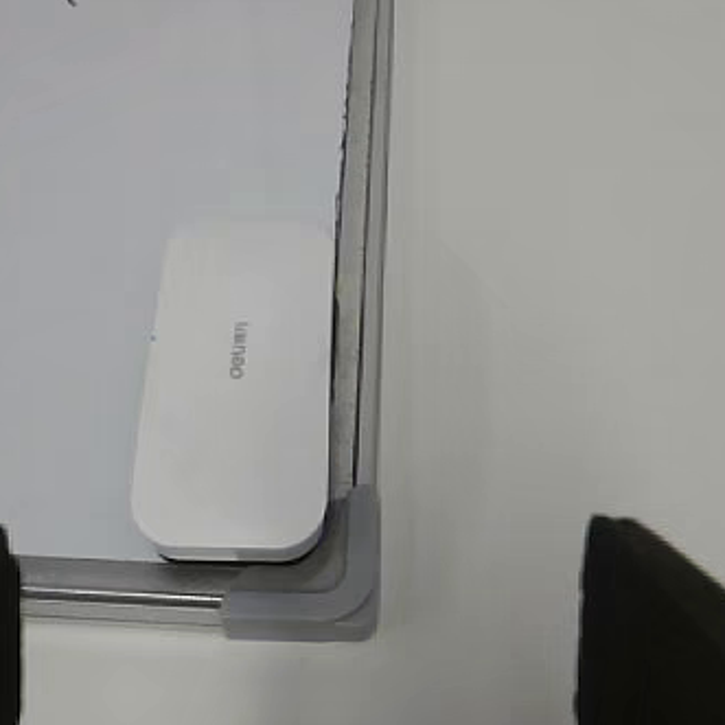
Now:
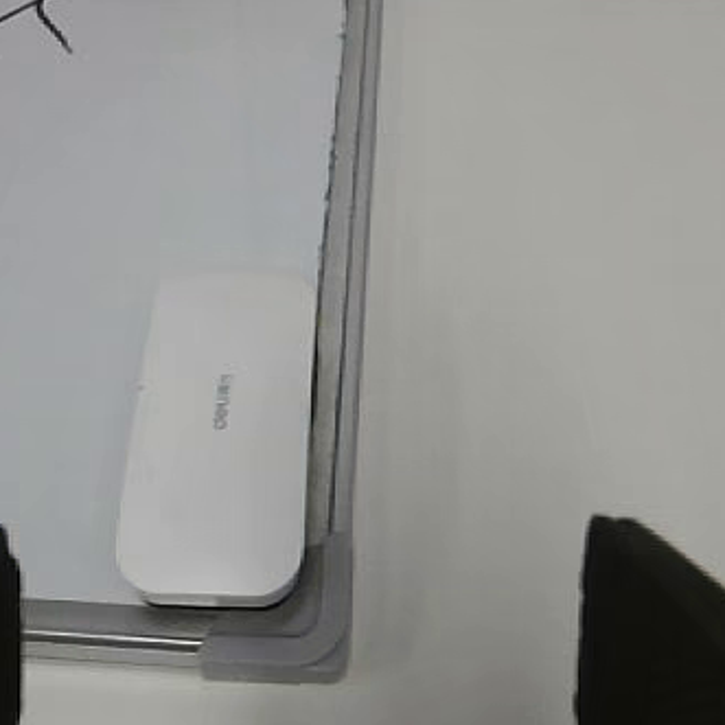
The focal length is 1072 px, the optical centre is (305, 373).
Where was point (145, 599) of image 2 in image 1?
[163, 554]
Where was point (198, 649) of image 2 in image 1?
[219, 605]
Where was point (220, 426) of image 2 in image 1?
[236, 375]
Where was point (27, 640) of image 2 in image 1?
[42, 601]
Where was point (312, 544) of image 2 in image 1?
[335, 497]
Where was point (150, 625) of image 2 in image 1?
[168, 581]
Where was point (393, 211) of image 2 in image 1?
[411, 160]
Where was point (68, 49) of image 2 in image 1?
[72, 2]
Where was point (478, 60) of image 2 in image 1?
[496, 6]
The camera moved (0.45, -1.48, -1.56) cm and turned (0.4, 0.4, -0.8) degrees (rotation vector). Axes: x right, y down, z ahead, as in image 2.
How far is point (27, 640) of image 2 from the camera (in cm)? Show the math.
Same point in image 1: (42, 601)
Lens distortion: small
Without the rotation = (42, 601) rotated by (-0.4, -0.4, 0.8) degrees = (30, 605)
Disparity in y = 605 - 640 = -35 px
Pixels from centre = 605 - 373 = 232 px
Depth = (focal length × move down - pixels from centre × move ahead) / disparity = (1072 × (-1.48) - 232 × (-1.56)) / (-35) = (-1586.56 - (-361.92)) / (-35) = -1224.64 / (-35) = 35.0 cm
